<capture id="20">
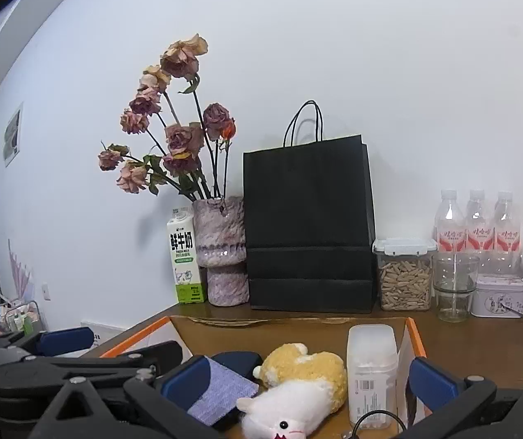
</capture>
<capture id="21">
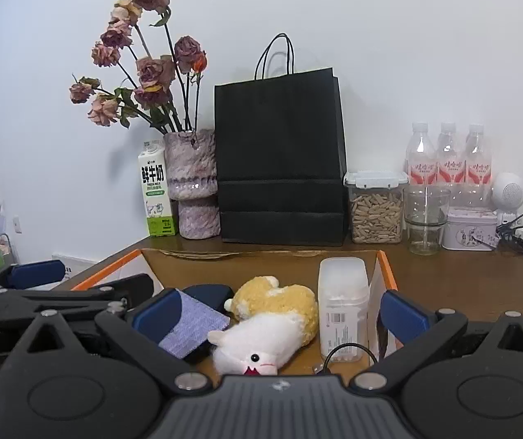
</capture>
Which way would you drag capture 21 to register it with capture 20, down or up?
down

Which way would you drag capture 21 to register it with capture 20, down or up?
down

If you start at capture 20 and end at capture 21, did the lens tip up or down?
down

